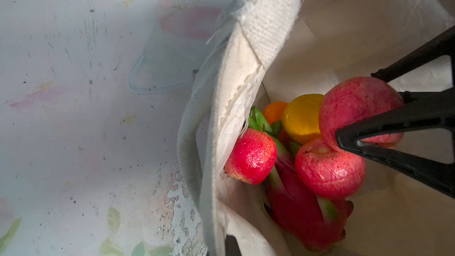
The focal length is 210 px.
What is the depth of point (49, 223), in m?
0.261
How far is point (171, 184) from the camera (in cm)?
29.9
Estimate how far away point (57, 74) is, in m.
0.321
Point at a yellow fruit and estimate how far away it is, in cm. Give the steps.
Pixel: (301, 112)
Edges: (299, 142), (304, 95)
Size in pixels = sqrt((304 - 299)^2 + (142 - 95)^2) = 47 px
Actual size ≈ 4.7 cm
Distance from the camera = focal length * actual size / size in pixels = 210 * 4.7 / 47 = 21.0 cm
